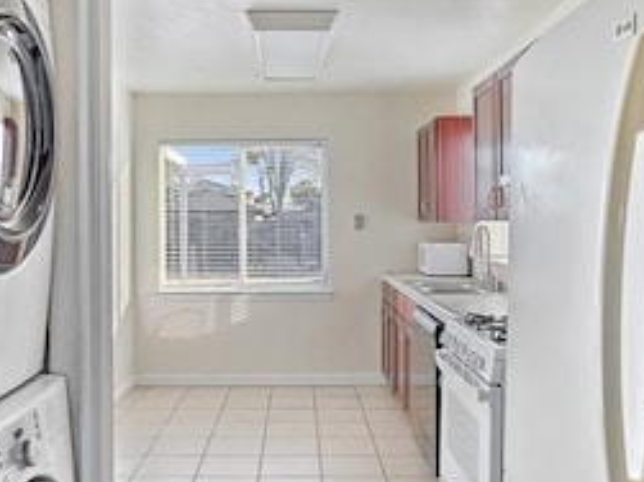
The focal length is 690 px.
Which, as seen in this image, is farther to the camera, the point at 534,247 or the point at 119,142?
the point at 119,142

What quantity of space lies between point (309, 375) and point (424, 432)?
220 cm

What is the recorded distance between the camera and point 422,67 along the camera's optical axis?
4829 mm

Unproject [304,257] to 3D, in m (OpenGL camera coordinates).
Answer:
(-0.17, -0.14, -5.75)

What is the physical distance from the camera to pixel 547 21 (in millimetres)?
3707

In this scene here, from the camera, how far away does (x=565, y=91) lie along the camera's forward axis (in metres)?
1.26

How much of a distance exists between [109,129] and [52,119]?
8.9 inches

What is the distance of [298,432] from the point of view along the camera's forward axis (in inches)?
176

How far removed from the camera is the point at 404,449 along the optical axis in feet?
13.6

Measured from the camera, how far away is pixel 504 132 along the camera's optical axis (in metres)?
3.70

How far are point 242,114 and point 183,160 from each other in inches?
24.3

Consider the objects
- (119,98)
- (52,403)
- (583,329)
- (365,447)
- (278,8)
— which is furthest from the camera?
(119,98)

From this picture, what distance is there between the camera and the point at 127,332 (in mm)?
5361

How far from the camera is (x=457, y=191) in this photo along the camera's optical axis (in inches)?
182

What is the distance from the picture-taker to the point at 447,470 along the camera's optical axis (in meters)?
2.82

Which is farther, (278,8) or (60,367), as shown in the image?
(278,8)

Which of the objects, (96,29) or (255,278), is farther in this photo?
(255,278)

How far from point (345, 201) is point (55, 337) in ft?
14.0

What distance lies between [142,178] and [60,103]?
4130 millimetres

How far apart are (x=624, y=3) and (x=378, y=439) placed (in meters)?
3.59

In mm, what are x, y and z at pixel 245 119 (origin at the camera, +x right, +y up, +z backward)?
(-645, 990, -5597)

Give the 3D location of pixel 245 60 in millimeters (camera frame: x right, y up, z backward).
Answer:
(-517, 1176, -4481)

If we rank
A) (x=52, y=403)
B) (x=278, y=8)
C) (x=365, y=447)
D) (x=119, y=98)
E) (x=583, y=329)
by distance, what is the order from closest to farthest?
(x=583, y=329), (x=52, y=403), (x=278, y=8), (x=365, y=447), (x=119, y=98)
